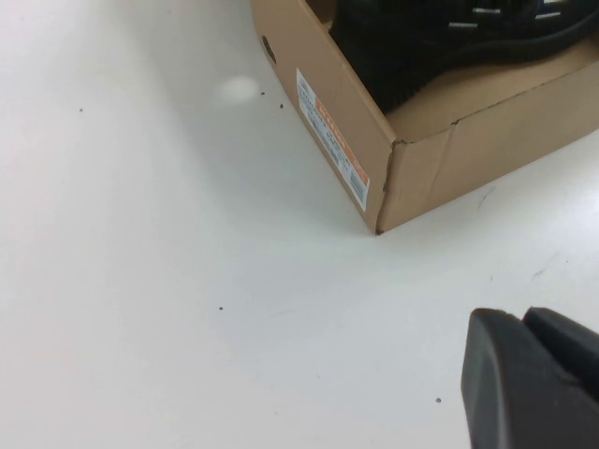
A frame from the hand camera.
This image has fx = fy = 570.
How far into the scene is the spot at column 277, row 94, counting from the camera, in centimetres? 48.3 centimeters
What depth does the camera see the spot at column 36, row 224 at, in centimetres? 44.8 centimeters
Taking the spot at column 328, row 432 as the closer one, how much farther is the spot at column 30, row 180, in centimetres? 9.5 centimeters
